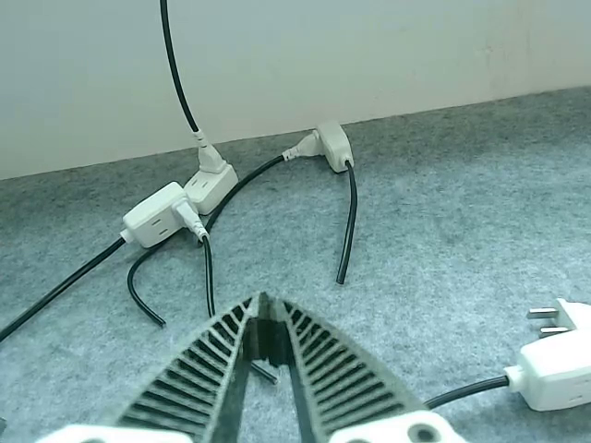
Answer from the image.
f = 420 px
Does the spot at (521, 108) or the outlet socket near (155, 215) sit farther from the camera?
the spot at (521, 108)
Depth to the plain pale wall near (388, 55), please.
15.9 in
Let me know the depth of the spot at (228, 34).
15.1 in
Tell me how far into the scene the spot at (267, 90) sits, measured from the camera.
16.4 in
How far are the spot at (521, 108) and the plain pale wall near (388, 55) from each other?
5.6 in
